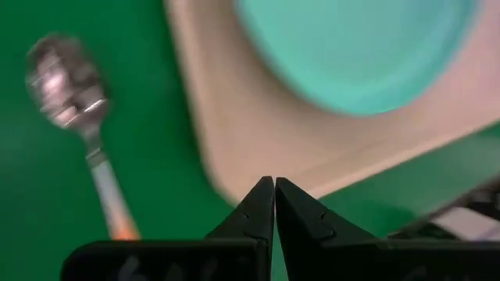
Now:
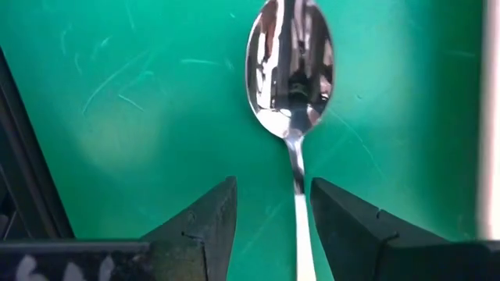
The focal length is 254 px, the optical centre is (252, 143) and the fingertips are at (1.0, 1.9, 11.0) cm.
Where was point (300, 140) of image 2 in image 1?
[96, 126]
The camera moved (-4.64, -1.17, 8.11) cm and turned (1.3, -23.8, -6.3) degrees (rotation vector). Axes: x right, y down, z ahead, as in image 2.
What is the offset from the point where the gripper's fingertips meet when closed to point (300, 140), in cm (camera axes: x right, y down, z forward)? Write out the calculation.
In image 1: (96, 126)
Lens distortion: small
With the camera's turn undone = (96, 126) rotated by (-1.3, 23.8, 6.3) degrees = (219, 125)
Disparity in x = 219 - 300 = -81 px
Pixels from centre = 219 - 252 = -33 px
Depth = (focal length * move right - pixels from centre * move ahead) / disparity = (254 * (-4.64) - (-33) * 8.11) / (-81) = (-1178.56 - (-267.63)) / (-81) = -910.93 / (-81) = 11.2 cm
Right of the camera = (x - centre x) * depth / focal length = (300 - 252) * 11.2 / 254 = 2.1 cm
Down from the camera = (y - centre y) * depth / focal length = (140 - 143) * 11.2 / 254 = -0.1 cm
Offset = (right, down, depth) - fingertips = (2.1, -0.1, 11.2) - (1.0, 1.9, 11.0) = (1.1, -2.0, 0.2) cm
Would the fingertips close on that exact spot? maybe
